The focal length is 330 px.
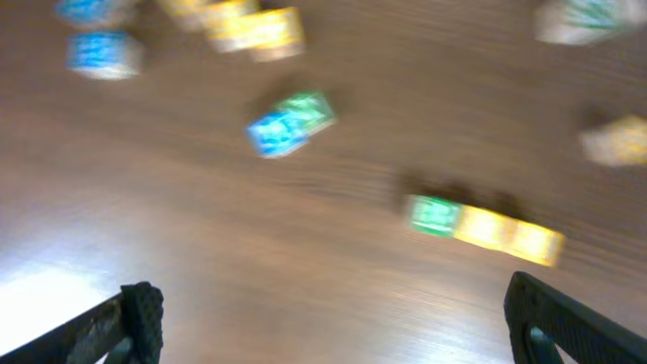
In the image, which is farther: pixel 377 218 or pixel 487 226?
pixel 377 218

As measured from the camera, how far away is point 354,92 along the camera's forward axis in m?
0.32

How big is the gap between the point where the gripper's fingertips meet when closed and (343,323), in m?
0.24

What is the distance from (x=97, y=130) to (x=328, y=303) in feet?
0.92

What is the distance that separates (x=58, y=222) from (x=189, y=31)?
226 millimetres

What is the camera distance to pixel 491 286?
0.31 meters

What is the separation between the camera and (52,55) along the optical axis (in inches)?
12.57

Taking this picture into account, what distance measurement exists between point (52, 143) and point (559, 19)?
1.638 ft

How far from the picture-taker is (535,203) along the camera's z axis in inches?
12.24

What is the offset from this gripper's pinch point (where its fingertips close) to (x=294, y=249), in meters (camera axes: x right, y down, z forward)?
(-0.027, 0.030, 0.218)

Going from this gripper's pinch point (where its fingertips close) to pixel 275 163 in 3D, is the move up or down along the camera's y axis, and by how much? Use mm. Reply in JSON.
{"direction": "up", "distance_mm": 52}

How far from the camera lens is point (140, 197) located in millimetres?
315

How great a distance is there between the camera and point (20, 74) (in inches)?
12.56

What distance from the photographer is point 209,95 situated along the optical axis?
0.32 meters

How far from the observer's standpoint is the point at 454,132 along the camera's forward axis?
0.31m

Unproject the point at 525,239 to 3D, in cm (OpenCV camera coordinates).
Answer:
(17.2, 4.9, 28.0)

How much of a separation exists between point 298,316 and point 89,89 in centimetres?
30.0

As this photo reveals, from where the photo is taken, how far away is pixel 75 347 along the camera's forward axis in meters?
0.06

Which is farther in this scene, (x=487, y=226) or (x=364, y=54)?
(x=364, y=54)

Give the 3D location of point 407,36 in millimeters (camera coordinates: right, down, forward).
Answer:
(81, -141, 317)

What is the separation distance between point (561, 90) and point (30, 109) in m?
0.52

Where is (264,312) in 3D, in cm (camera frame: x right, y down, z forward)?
(-5.7, 12.4, 31.2)

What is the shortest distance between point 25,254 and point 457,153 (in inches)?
16.85

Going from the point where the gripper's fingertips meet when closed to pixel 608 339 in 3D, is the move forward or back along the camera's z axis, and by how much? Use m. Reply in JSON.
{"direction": "back", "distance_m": 0.033}

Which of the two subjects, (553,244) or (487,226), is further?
(553,244)
